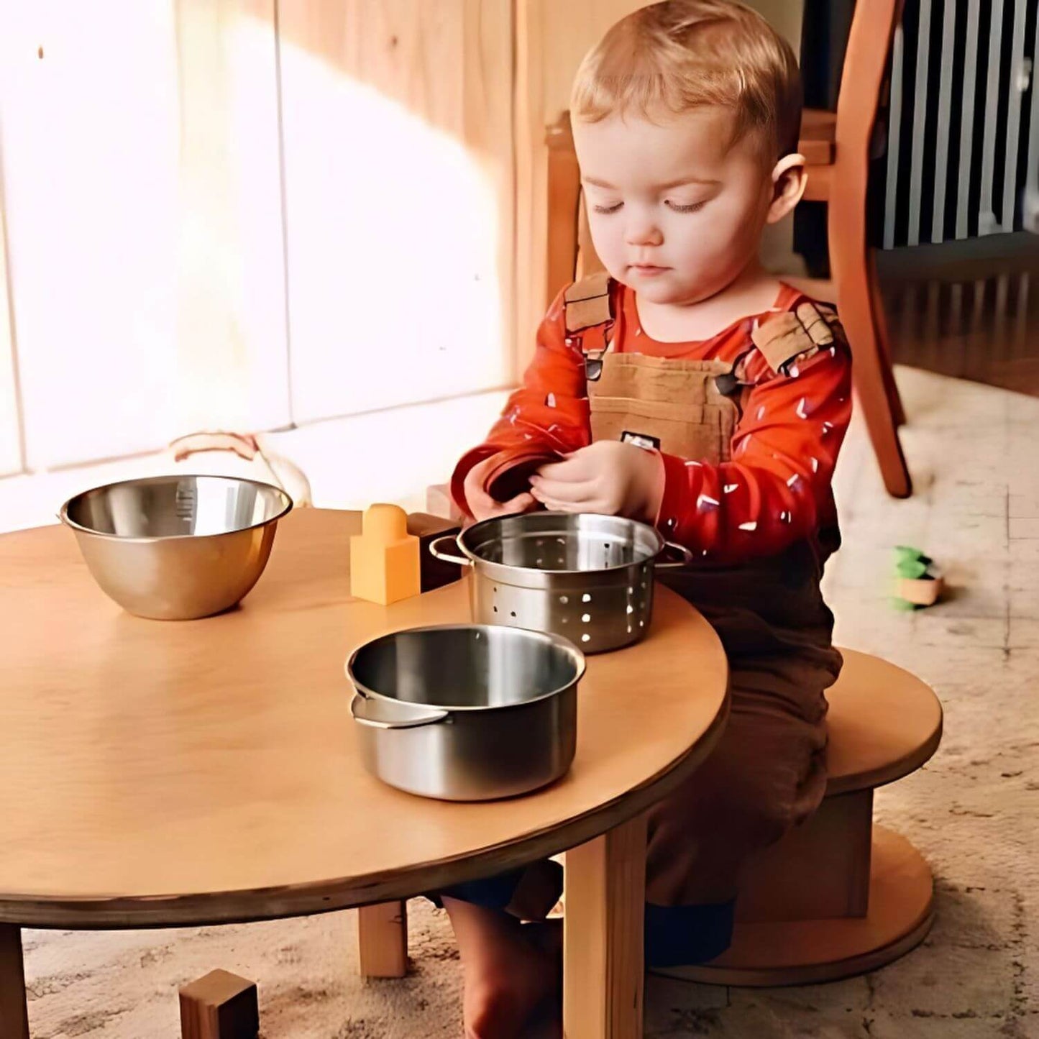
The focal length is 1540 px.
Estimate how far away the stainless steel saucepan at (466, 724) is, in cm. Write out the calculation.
Endpoints: (350, 712), (577, 712)
Real size ≈ 9.9 cm
Size in the image = 577 - 350 = 227 px
Depth = focal length * real size / size in the image = 1540 * 9.9 / 227 = 67.2 cm
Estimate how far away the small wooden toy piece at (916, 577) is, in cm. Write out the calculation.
Endpoints: (915, 547), (915, 609)
Real size ≈ 8.0 cm
Size in the image = 609 - 547 = 62 px
Depth = focal length * real size / size in the image = 1540 * 8.0 / 62 = 198.7 cm
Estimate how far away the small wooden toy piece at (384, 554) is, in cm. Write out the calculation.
Endpoints: (384, 504), (384, 605)
Real size ≈ 6.2 cm
Size in the image = 605 - 504 = 101 px
Depth = focal length * real size / size in the image = 1540 * 6.2 / 101 = 94.5 cm
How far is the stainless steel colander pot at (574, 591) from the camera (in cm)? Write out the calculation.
Endpoints: (430, 543), (653, 606)
Real size ≈ 12.7 cm
Size in the image = sqrt((653 - 430)^2 + (606 - 543)^2) = 232 px
Depth = focal length * real size / size in the image = 1540 * 12.7 / 232 = 84.3 cm
